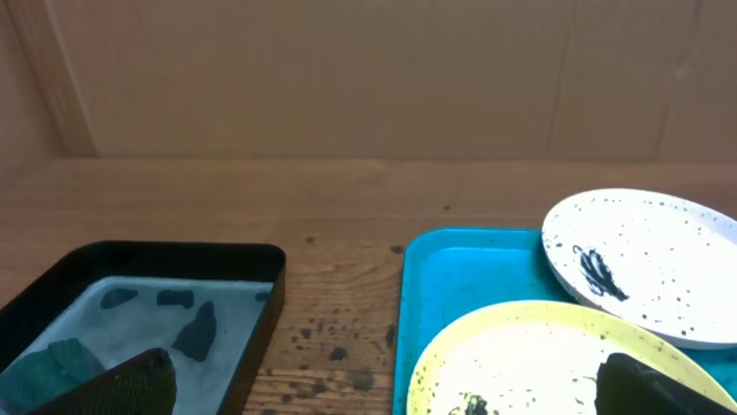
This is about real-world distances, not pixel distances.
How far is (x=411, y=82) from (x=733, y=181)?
420 mm

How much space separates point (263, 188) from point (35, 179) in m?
0.318

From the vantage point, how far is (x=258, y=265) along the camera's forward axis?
0.363m

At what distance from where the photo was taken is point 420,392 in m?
0.258

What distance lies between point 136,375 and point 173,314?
28.8 centimetres

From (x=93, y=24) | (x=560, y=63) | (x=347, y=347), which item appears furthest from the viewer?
(x=93, y=24)

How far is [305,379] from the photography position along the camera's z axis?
0.293 meters

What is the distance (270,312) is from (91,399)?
252mm

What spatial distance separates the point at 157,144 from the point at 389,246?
0.419 meters

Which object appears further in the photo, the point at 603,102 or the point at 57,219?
the point at 603,102

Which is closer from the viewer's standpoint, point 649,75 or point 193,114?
point 649,75

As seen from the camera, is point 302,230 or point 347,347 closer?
point 347,347

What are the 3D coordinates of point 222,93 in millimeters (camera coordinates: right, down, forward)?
(-198, -155, 605)

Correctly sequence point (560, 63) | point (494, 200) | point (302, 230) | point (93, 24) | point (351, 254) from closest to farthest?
point (351, 254) < point (302, 230) < point (494, 200) < point (560, 63) < point (93, 24)

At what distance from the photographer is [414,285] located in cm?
35.9

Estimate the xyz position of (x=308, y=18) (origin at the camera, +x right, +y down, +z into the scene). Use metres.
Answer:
(-0.074, -0.234, 0.550)

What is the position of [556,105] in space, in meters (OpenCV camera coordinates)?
(0.245, -0.133, 0.561)

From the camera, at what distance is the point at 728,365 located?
0.277m

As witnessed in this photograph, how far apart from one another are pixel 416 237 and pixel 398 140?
20.9cm

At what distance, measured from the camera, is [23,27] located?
1.960 feet

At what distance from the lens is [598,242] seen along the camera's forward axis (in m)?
0.383

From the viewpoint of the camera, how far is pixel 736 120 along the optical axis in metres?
0.543

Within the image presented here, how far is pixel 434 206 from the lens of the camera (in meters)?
0.493
